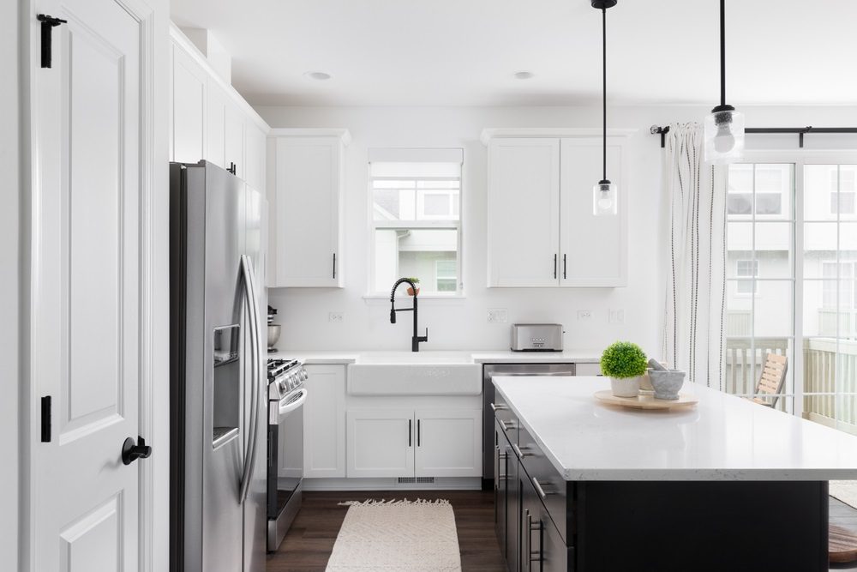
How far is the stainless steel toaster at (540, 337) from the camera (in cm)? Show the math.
Edges: (510, 337), (563, 337)
Real size ≈ 38.7 cm
Size in pixels = 563 - 510 = 53 px
Focal length ≈ 580 px
Depth = focal length × real size / size in pixels = 580 × 38.7 / 53 = 423.5 cm
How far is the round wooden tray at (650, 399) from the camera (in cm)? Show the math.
Edges: (594, 396), (697, 403)
Real size ≈ 37.7 cm
Size in pixels = √((697 - 594)² + (403 - 396)²) = 103 px
Depth = focal length × real size / size in pixels = 580 × 37.7 / 103 = 212.3 cm
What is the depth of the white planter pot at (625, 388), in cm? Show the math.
Edges: (610, 388), (640, 386)
Real size ≈ 11.2 cm
Size in pixels = √((640 - 610)² + (388 - 386)²) = 30 px
Depth = focal length × real size / size in pixels = 580 × 11.2 / 30 = 216.5 cm
